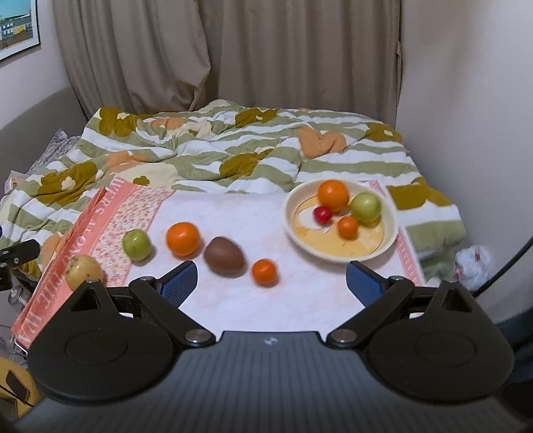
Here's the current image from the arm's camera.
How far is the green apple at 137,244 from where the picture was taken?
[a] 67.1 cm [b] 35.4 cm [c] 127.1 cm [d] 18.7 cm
b
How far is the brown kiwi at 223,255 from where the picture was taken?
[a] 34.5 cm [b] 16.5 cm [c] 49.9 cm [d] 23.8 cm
a
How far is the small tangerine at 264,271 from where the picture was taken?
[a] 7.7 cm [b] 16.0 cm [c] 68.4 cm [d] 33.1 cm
d
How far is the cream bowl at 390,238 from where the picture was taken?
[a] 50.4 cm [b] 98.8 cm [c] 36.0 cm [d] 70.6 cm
c
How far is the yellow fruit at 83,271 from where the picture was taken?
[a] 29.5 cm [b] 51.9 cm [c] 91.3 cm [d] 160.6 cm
a
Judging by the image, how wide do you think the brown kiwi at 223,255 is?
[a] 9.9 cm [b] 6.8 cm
b
